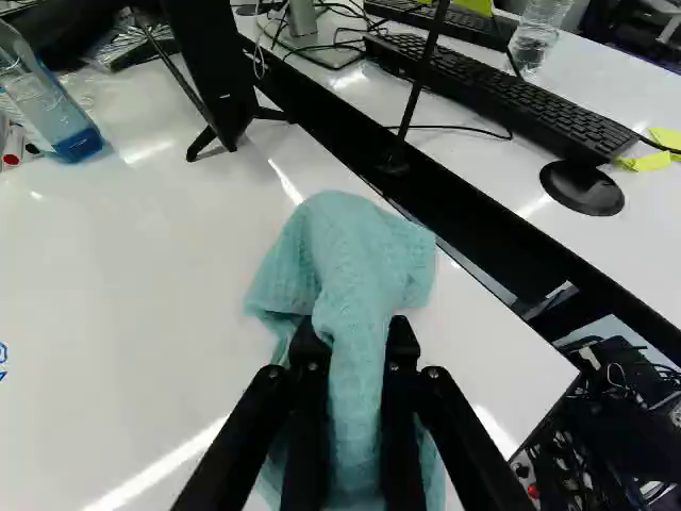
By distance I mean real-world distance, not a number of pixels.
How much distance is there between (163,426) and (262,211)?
0.201 m

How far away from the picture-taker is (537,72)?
43.0 centimetres

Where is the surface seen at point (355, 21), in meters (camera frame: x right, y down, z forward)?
(0.012, -0.548, 0.560)

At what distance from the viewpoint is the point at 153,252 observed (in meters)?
0.246

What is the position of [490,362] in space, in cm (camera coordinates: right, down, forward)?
(10.5, 7.3, 19.1)

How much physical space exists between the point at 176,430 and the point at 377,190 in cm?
29.9

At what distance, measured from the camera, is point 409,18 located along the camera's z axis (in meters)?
0.553

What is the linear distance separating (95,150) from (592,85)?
77.1 cm

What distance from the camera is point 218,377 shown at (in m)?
0.186

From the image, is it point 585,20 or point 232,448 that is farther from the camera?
point 585,20

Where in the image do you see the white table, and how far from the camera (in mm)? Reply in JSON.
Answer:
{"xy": [128, 276], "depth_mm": 232}

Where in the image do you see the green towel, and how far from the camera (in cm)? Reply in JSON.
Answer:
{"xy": [345, 250], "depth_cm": 13.0}

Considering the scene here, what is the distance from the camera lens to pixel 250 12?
24.27 inches

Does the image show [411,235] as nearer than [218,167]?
Yes

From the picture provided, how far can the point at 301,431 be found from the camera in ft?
0.322

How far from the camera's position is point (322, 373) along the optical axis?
0.123m

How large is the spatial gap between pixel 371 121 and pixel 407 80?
0.134 m

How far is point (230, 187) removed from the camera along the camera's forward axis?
295 mm

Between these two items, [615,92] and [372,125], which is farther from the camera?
[615,92]
